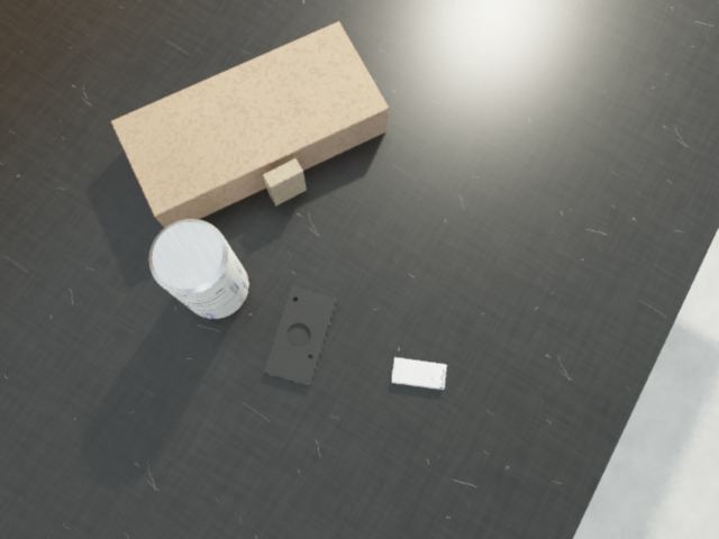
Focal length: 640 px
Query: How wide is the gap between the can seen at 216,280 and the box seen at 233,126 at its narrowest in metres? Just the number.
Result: 0.042
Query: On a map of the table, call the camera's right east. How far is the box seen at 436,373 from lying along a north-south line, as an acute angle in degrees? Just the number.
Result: 85
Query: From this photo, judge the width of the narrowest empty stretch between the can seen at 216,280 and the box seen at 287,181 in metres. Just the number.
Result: 0.072
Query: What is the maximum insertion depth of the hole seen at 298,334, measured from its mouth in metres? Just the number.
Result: 0.004
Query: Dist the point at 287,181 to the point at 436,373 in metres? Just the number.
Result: 0.238
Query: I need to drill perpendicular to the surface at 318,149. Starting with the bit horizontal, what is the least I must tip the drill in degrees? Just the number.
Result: 0
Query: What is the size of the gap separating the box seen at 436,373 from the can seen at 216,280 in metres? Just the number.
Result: 0.160
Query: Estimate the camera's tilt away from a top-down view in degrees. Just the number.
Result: 14
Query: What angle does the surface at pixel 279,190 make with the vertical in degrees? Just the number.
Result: 1
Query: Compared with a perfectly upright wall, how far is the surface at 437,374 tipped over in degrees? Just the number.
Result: 90
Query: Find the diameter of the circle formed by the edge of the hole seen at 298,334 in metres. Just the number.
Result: 0.024
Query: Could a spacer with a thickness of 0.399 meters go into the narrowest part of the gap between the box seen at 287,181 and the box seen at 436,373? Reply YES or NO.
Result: NO.
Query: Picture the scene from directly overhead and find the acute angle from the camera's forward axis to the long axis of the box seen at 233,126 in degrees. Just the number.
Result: 60
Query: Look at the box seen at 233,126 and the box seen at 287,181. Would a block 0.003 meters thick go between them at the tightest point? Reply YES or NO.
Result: YES.
